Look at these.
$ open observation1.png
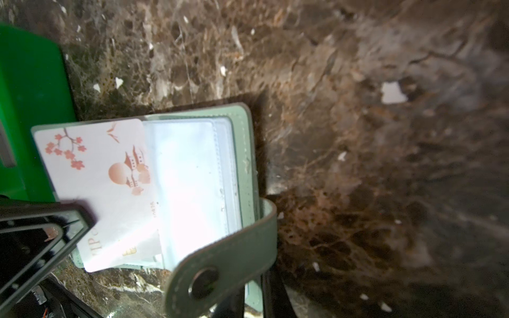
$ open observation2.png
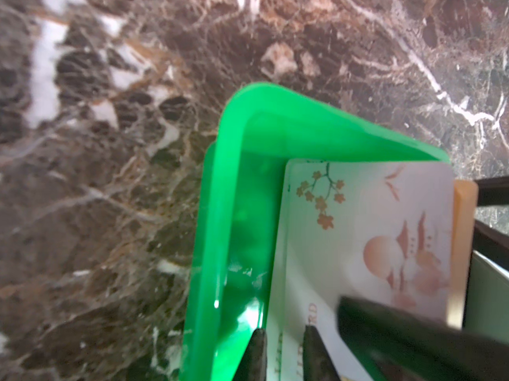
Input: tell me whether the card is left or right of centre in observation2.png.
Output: Right
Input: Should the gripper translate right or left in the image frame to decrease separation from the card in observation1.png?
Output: Left
